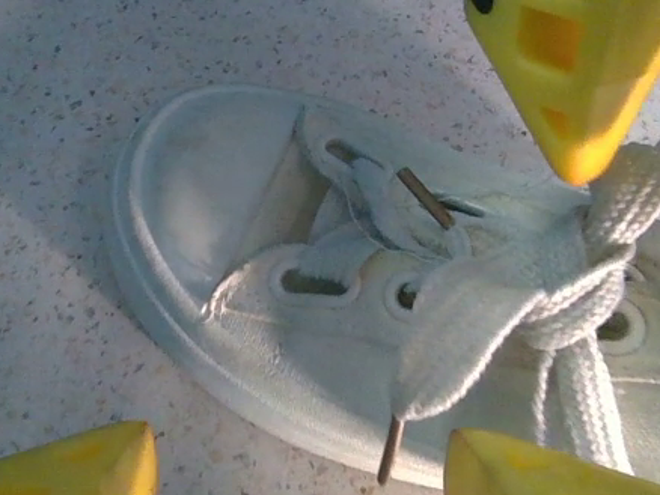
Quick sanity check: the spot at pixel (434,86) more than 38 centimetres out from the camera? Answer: no
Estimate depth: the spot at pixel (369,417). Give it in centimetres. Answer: Close to 15.1 centimetres.
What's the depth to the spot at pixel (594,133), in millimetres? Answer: I'd say 99 millimetres.
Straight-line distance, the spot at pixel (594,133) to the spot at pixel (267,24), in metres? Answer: It comes to 0.175 metres.
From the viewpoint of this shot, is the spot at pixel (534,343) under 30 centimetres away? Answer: yes
